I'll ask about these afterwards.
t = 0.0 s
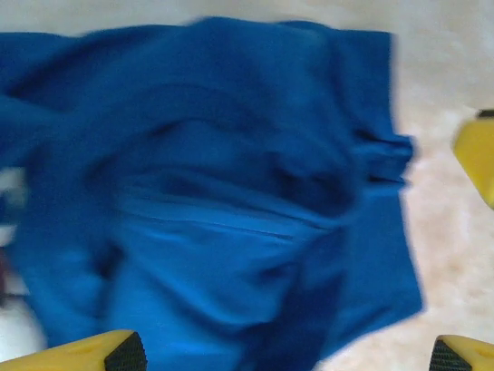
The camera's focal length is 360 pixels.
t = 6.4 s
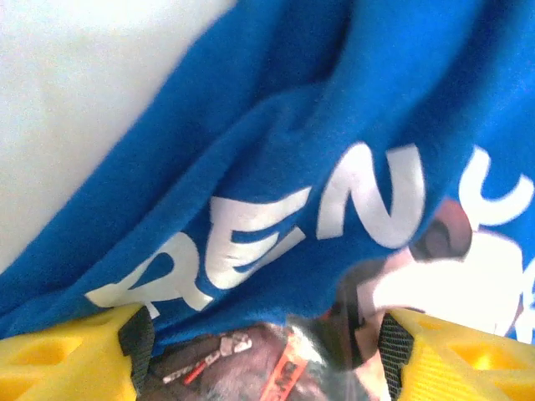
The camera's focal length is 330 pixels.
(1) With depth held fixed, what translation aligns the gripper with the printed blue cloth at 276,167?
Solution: right 0.2 centimetres; up 4.7 centimetres
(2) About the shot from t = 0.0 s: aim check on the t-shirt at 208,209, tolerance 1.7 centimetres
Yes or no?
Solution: no
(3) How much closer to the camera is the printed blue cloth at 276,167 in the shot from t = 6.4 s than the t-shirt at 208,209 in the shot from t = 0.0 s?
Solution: 8.8 centimetres
